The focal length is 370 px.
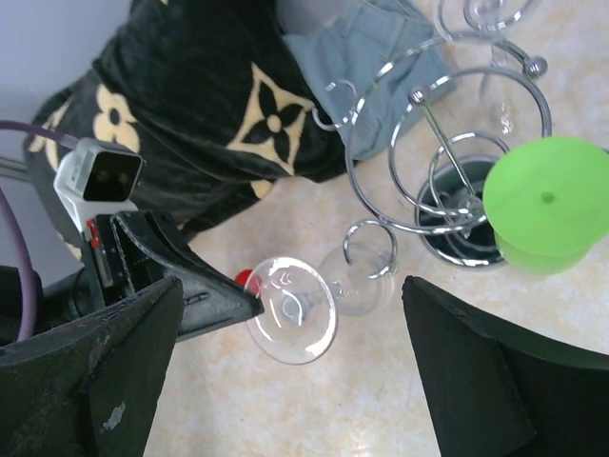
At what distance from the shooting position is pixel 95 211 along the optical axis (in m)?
0.27

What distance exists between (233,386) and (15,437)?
24.84 inches

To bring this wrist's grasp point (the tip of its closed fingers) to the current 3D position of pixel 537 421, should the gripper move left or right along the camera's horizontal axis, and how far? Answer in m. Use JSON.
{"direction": "right", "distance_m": 0.046}

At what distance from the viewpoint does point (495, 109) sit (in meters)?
0.48

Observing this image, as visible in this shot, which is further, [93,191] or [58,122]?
[58,122]

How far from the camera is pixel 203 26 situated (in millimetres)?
485

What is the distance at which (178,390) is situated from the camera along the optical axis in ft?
2.34

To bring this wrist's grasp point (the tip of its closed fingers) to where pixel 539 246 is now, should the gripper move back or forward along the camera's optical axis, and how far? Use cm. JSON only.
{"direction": "forward", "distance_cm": 8.0}

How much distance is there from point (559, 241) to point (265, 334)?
190 millimetres

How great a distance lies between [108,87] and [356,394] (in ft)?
1.86

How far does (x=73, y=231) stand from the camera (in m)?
0.69

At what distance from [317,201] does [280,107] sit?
16.1 centimetres

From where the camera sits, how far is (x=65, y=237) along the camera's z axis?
715 millimetres

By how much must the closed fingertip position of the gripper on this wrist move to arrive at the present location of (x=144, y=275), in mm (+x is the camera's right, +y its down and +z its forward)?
(-110, 11, 113)

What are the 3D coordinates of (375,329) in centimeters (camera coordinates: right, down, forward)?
(10.0, 13.8, 52.5)

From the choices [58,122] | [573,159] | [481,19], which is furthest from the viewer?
[58,122]

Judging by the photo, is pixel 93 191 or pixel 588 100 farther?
pixel 588 100

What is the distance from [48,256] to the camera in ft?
2.85

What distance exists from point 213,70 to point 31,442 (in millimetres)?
505

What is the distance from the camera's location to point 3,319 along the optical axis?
253mm

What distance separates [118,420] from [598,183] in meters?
0.27

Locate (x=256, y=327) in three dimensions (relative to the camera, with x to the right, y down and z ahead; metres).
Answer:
(-0.031, 0.063, 0.243)

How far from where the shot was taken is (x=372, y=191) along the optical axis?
56.0cm

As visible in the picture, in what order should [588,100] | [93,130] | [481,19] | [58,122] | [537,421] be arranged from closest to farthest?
1. [537,421]
2. [481,19]
3. [588,100]
4. [93,130]
5. [58,122]

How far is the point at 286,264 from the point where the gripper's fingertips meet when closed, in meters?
0.08

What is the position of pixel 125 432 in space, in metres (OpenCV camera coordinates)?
(-0.048, 0.054, 0.099)

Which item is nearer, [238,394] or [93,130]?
[93,130]
